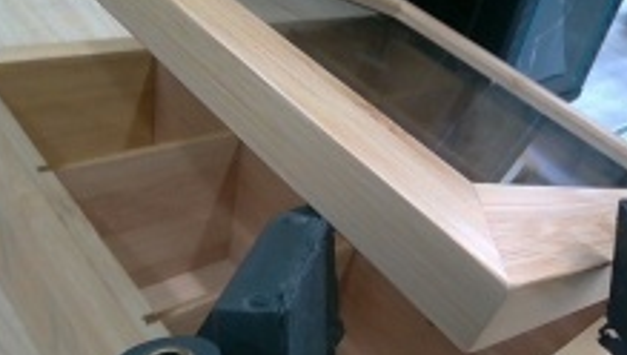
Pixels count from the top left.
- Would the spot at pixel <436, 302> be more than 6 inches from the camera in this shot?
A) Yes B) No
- B
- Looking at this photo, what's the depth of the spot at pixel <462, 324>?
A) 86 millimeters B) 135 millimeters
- A
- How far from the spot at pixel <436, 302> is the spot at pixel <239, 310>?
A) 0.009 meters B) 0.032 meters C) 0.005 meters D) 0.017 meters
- B
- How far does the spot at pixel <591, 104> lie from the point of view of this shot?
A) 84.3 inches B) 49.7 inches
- A
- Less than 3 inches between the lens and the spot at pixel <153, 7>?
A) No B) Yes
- A
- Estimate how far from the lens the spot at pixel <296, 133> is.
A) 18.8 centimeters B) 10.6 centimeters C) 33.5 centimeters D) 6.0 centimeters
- B
